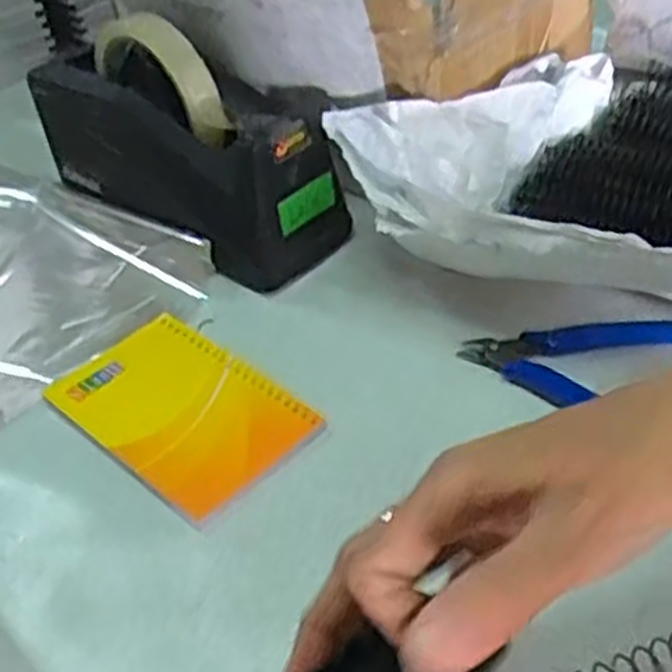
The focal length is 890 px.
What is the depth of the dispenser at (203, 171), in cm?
55.1
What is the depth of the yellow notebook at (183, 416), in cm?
44.6
